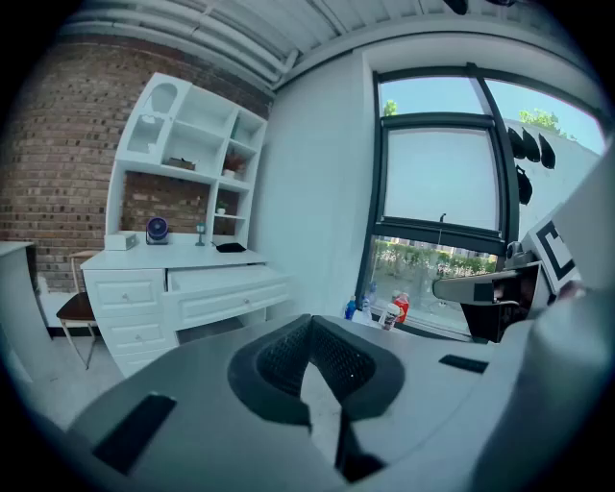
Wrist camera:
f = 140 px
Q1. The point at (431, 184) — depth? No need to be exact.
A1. It's 77cm away.

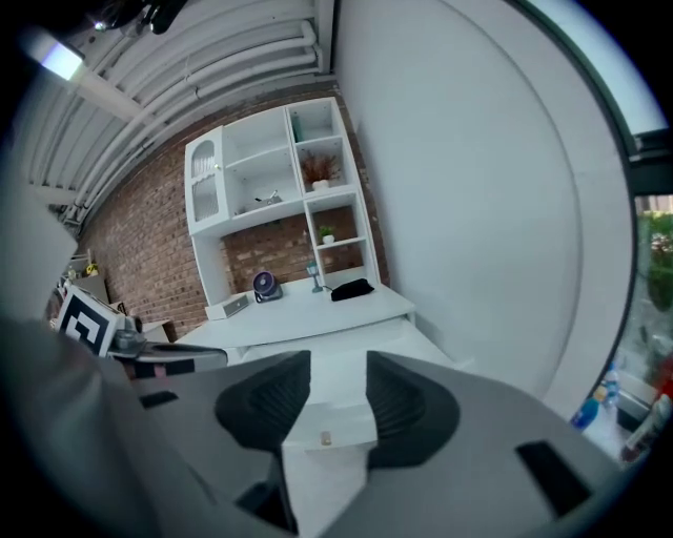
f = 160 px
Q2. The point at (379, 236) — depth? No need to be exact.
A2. It's 112cm away.

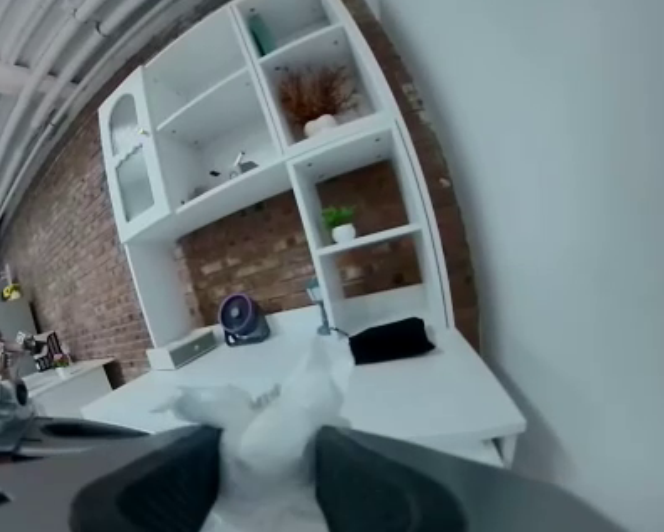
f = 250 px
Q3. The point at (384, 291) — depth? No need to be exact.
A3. It's 94cm away.

